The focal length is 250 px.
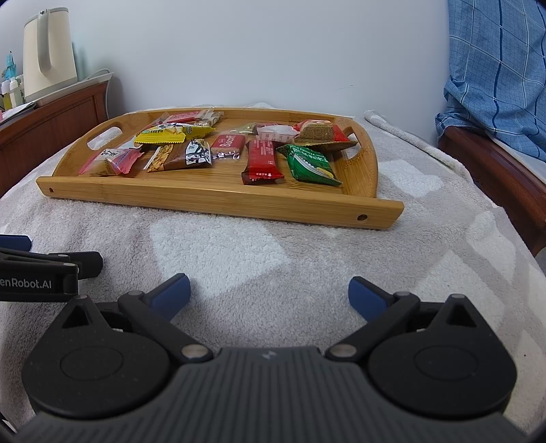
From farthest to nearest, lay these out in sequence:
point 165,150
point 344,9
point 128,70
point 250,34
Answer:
point 128,70 → point 250,34 → point 344,9 → point 165,150

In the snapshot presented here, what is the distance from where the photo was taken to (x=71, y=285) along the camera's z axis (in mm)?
106

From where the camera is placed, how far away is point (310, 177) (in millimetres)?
223

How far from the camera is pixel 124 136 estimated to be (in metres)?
0.328

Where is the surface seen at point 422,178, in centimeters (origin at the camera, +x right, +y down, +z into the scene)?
(19.3, -4.8, 27.8)

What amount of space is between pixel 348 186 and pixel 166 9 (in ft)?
2.249

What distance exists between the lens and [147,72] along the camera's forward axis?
1.936 ft

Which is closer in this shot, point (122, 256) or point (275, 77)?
point (122, 256)

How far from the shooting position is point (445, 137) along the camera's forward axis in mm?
496

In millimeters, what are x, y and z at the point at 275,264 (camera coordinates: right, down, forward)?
(4, 32, 168)

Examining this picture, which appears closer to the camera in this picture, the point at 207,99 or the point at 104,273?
the point at 104,273

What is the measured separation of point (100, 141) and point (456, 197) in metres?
0.479

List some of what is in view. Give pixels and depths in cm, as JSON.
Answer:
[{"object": "green packet", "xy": [311, 165], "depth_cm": 21.6}, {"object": "pink packet", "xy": [110, 160], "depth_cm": 22.1}, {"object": "brown peanut bar", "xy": [181, 156], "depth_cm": 23.9}, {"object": "bamboo tray", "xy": [218, 204], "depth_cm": 19.2}, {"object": "red bar", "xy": [262, 163], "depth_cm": 22.4}, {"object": "yellow packet", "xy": [164, 134], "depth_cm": 26.9}]

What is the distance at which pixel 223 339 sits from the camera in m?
0.126

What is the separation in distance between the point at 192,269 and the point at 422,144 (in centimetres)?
42.8

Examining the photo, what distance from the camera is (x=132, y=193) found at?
0.642 feet

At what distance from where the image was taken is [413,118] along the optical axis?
57.4 cm

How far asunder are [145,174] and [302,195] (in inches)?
6.40
